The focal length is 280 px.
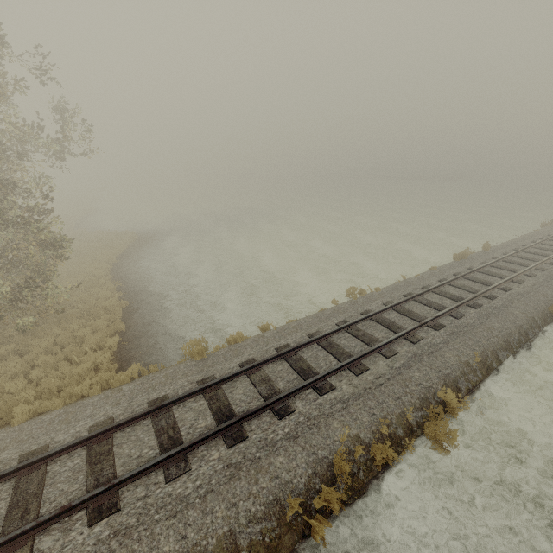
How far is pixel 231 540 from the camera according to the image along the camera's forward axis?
515cm

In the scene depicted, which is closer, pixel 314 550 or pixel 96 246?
pixel 314 550

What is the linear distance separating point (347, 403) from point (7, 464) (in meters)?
8.32

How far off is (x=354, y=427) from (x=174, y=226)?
29.8m

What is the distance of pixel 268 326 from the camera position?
470 inches

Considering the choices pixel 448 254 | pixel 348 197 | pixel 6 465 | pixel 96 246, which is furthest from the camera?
pixel 348 197

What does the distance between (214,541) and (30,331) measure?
1199cm

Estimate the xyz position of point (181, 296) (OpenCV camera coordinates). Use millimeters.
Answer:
(-5344, 1147, 15617)

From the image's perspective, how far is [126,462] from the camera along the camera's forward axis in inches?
248

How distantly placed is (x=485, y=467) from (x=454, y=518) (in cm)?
177

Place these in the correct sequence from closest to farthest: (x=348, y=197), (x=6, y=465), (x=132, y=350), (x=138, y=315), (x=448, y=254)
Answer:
(x=6, y=465), (x=132, y=350), (x=138, y=315), (x=448, y=254), (x=348, y=197)

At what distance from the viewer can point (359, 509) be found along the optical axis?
6.08 m

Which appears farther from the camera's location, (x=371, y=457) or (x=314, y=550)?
(x=371, y=457)

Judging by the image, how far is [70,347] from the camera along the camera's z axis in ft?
35.8

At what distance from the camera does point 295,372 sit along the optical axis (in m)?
8.70

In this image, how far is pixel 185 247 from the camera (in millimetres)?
24359

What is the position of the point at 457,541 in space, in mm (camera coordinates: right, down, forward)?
(3665, 5362, 5598)

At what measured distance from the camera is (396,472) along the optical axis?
6723 millimetres

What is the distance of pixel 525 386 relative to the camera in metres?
9.41

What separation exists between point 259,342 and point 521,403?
28.5 ft

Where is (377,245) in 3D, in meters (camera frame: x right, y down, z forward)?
(8.85, -2.70, 24.31)

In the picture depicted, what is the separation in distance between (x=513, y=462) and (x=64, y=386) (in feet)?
44.1

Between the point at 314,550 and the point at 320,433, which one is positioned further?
the point at 320,433
